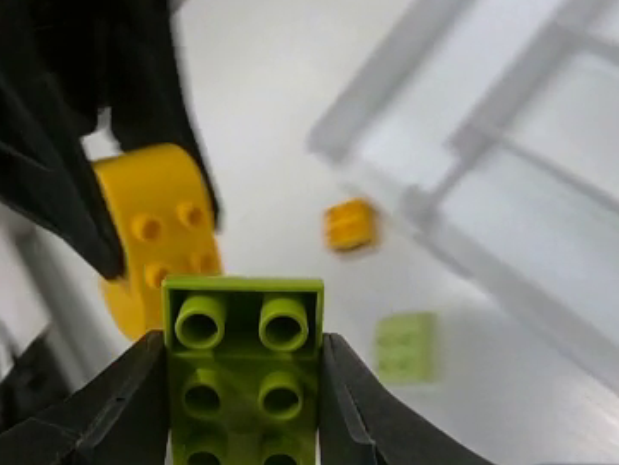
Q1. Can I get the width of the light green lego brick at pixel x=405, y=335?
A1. 0.037m

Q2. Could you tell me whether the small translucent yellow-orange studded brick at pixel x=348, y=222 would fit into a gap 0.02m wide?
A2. no

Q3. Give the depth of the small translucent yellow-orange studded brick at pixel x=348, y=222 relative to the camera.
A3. 0.486m

